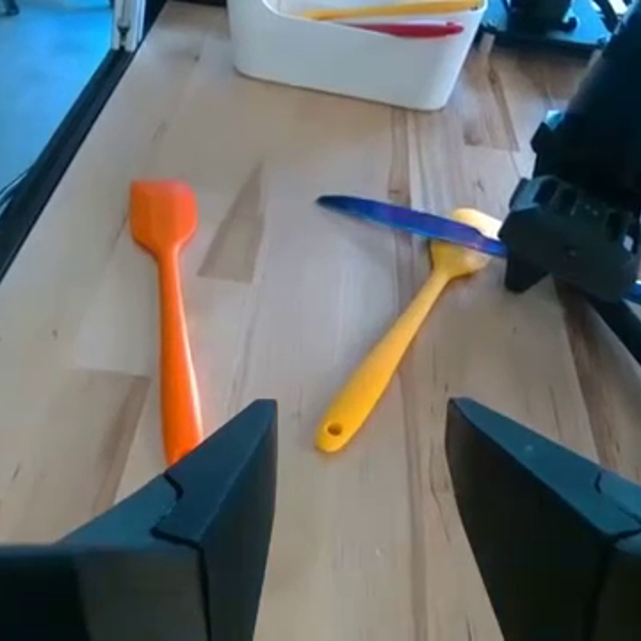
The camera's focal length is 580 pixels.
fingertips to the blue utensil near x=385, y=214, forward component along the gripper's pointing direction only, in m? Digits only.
0.272

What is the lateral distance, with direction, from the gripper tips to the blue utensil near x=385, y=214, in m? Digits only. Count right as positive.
0.034

